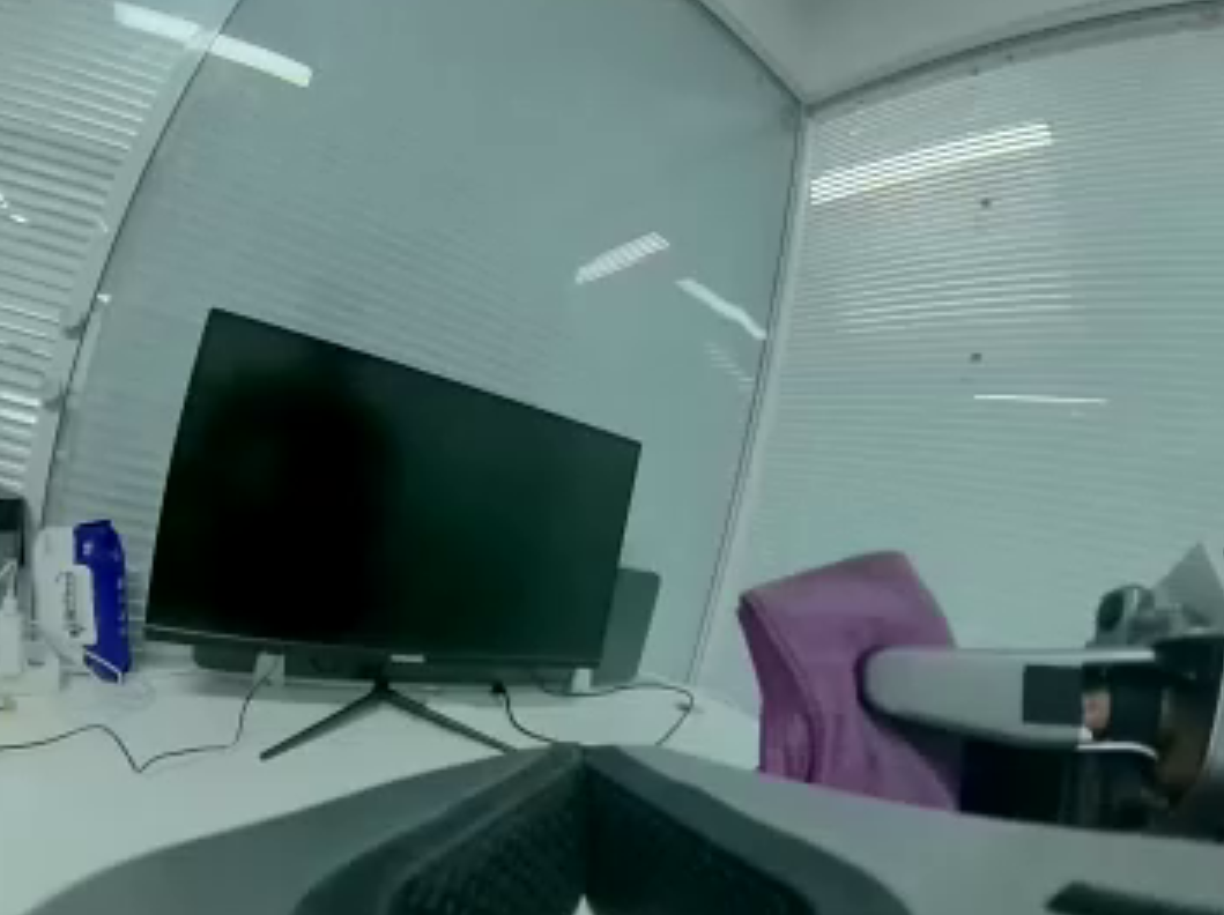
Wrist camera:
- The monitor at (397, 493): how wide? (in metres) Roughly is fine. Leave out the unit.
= 0.38
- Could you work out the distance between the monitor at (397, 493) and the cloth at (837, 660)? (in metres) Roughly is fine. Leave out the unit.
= 0.54
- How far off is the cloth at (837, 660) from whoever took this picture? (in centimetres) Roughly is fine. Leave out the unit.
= 18
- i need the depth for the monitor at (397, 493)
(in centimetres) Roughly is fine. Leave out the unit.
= 62
